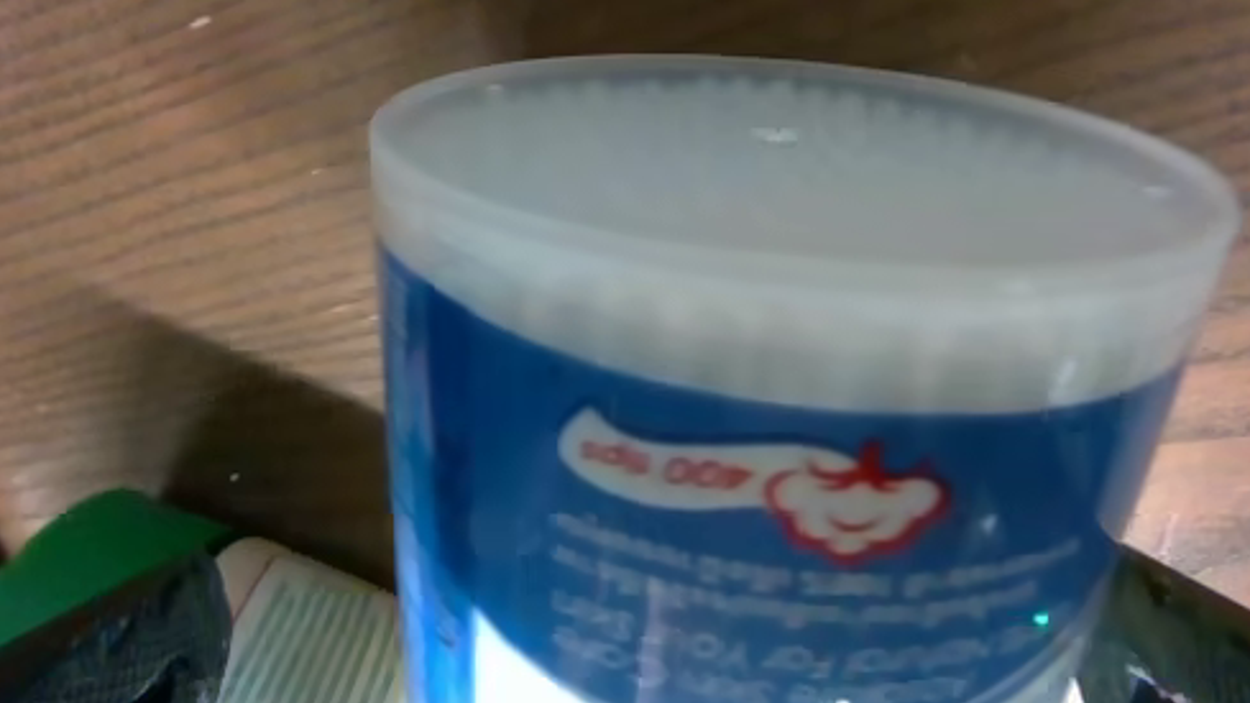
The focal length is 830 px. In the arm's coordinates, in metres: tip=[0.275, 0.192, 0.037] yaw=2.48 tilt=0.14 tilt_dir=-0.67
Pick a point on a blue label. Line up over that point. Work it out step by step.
Blue label: pixel (750, 561)
Spot straight below the gripper: (629, 620)
Offset right in the picture ≈ 0.013 m
Offset up in the picture ≈ 0.022 m
Picture right, in the arm's axes = (cos(yaw), sin(yaw)) = (cos(2.48), sin(2.48)) = (-0.789, 0.614)
Picture up, in the arm's axes = (-sin(yaw), cos(yaw)) = (-0.614, -0.789)
Move = offset right × picture right + offset up × picture up = 0.013 × (-0.789, 0.614) + 0.022 × (-0.614, -0.789) = (-0.024, -0.009) m
New position = tip + move = (0.275, 0.192) + (-0.024, -0.009) = (0.251, 0.183) m
Length of the move = √((-0.024)² + (-0.009)²) = 0.026 m
Lined up already (within 0.02 m)? 0.026 ≥ 0.02, so no
